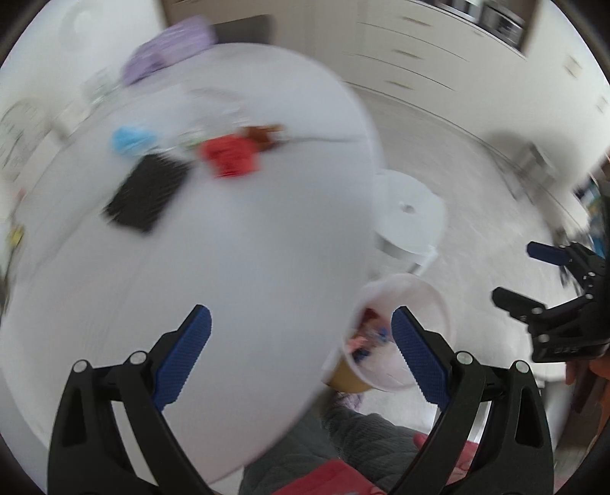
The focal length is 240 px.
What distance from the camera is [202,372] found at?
0.198m

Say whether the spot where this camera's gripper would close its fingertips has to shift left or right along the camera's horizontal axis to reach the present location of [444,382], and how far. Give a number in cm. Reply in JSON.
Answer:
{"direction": "right", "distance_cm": 5.0}

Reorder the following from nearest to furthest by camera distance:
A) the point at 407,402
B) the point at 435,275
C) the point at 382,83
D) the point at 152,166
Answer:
the point at 152,166, the point at 407,402, the point at 435,275, the point at 382,83

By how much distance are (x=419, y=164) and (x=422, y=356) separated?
1.505 meters

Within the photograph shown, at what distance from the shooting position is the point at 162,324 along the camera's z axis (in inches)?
8.49

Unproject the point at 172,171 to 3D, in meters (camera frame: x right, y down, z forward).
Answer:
(-0.173, -0.105, 0.274)

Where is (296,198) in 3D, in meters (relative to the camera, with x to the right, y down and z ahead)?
(-0.005, -0.058, 0.274)

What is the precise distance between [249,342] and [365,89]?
2.072 meters

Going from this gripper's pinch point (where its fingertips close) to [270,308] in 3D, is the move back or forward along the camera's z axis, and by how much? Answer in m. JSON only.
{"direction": "forward", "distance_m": 0.094}

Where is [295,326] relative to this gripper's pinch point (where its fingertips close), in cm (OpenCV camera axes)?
(-0.5, 4.0, 8.8)

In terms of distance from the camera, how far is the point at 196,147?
31.4 cm

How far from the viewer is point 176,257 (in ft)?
0.807

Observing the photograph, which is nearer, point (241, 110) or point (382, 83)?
point (241, 110)

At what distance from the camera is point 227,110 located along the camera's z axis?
0.353 metres

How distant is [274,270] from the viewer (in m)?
0.240

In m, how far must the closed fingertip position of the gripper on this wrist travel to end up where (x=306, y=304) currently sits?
0.098

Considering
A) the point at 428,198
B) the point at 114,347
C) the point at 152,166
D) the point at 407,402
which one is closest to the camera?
the point at 114,347

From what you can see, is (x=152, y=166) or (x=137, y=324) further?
(x=152, y=166)

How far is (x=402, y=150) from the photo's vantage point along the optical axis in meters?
1.320

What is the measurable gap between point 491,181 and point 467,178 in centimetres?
26.9

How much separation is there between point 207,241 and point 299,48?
2070 mm

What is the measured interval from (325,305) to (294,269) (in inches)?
1.93

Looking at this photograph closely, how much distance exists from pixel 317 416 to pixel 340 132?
95.4 centimetres

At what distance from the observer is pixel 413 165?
1272 millimetres

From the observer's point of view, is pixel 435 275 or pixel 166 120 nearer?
pixel 166 120

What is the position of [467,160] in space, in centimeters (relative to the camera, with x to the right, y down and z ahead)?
(123.2, -64.6, 132.0)

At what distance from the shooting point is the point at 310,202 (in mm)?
271
